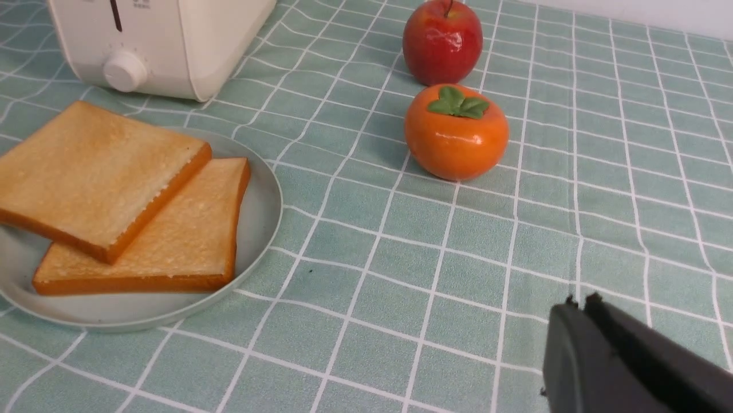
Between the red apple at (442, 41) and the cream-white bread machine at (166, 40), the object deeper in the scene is the red apple.
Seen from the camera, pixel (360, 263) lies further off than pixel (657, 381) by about 27.9 cm.
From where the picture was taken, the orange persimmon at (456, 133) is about 39.6 cm away.
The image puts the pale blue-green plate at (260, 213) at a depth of 38.6 cm.
